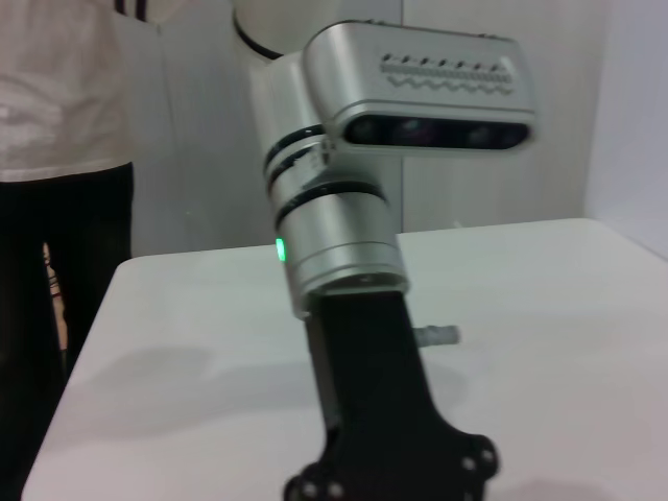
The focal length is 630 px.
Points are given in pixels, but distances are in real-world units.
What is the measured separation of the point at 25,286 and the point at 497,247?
3.017 feet

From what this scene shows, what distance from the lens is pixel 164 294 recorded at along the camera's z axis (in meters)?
0.640

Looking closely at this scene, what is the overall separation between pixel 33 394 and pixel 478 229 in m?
0.972

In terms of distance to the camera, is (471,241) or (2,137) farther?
(2,137)

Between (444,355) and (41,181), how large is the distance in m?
0.898

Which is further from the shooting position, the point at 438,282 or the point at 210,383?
the point at 438,282

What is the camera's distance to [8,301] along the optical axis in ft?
3.866

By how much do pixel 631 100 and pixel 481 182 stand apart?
0.735 meters

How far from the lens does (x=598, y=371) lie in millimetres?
498

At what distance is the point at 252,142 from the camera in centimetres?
195.1

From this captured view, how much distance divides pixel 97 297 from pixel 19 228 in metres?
0.248

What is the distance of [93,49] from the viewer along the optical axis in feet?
3.456

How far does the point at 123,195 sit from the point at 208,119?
2.277 feet

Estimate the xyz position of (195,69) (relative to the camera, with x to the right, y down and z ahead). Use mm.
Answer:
(-421, -530, 1839)

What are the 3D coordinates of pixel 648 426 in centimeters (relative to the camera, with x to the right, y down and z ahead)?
(21.0, 11.9, 43.6)

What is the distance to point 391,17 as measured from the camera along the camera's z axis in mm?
1817

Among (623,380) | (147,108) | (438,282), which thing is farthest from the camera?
(147,108)

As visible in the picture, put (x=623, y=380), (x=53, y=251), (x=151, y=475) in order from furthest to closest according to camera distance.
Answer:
1. (x=53, y=251)
2. (x=623, y=380)
3. (x=151, y=475)

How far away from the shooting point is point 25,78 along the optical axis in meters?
1.005

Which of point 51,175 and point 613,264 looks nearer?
point 613,264

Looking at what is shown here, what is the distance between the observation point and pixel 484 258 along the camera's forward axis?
695 mm

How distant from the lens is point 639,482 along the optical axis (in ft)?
1.276

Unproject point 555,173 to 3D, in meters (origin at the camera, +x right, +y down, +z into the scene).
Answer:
(0.378, -0.139, 1.120)
